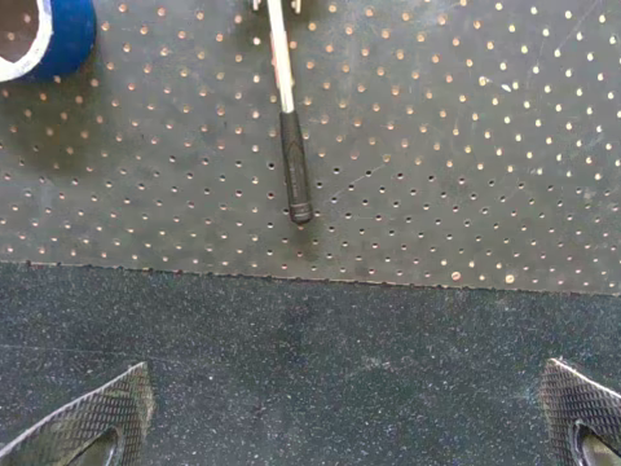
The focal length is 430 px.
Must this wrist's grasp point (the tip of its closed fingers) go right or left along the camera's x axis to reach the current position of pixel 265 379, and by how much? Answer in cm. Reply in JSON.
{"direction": "left", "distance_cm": 3.8}

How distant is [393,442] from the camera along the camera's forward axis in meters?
0.248

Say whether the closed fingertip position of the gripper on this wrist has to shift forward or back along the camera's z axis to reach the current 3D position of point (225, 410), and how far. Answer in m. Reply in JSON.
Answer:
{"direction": "forward", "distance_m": 0.167}

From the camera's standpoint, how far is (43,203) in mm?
368

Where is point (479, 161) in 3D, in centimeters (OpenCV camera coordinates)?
(13.6, -5.8, 33.0)

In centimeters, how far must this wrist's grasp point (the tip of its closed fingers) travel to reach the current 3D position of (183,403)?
20.8

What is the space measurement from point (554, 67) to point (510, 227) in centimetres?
13.0

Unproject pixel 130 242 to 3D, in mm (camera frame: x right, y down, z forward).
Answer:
(-155, 8, 381)

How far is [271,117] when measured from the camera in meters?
0.325

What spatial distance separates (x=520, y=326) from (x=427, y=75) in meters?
0.217

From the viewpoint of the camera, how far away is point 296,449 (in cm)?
24.3

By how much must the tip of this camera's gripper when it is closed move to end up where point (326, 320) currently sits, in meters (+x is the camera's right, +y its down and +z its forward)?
(0.005, 0.039, 0.243)

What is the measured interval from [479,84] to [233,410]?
28.3 centimetres

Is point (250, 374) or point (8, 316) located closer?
point (250, 374)

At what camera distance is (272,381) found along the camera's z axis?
0.287 metres

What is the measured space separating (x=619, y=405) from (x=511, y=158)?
0.293 meters

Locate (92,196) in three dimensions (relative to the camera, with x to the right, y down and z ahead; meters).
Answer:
(-0.178, -0.030, 0.363)

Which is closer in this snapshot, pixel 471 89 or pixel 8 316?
pixel 471 89

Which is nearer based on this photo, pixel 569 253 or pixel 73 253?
pixel 569 253

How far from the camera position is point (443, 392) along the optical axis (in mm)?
280

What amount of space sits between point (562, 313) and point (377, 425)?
21.3 cm

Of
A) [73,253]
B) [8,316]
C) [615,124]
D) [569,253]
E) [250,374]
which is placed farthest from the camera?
[73,253]

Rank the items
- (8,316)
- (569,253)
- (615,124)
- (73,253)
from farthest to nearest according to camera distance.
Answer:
(73,253)
(569,253)
(8,316)
(615,124)

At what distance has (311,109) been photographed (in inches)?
12.61

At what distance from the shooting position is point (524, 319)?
0.350 meters

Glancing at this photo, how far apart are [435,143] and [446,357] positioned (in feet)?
0.542

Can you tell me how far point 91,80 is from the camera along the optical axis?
0.322m
